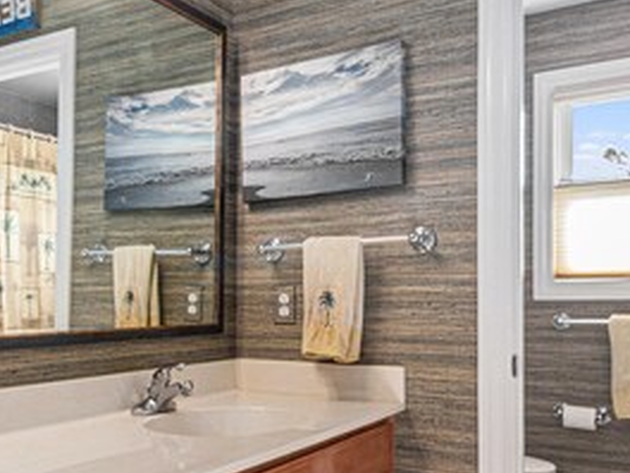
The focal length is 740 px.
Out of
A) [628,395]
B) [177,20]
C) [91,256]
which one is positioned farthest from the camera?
[628,395]

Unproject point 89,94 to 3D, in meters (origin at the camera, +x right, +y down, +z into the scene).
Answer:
(-0.57, -0.36, 1.84)

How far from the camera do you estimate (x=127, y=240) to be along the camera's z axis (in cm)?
194

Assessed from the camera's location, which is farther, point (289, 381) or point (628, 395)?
point (628, 395)

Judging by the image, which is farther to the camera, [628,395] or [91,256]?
[628,395]

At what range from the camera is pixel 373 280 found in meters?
2.15

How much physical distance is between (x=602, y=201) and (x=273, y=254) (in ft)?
5.96

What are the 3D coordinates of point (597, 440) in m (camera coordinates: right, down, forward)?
(1.17, 0.88, 3.39)

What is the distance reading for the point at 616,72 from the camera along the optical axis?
348 centimetres

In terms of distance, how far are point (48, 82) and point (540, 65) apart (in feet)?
8.22

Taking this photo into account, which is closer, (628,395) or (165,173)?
(165,173)

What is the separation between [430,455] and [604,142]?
2004 mm

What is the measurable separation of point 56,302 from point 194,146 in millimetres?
711

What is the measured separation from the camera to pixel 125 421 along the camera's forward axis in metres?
1.67

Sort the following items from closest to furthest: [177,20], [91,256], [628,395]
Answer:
[91,256], [177,20], [628,395]

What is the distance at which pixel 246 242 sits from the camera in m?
2.36

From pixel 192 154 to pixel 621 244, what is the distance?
2088 mm

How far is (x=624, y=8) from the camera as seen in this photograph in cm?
349

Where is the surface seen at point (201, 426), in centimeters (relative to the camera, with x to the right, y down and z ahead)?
(-30, 50, 189)

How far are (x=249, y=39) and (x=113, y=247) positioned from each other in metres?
0.90

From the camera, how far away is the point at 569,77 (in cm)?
355

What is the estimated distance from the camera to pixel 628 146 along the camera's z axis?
3500 mm

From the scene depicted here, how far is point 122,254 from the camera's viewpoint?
6.32 feet
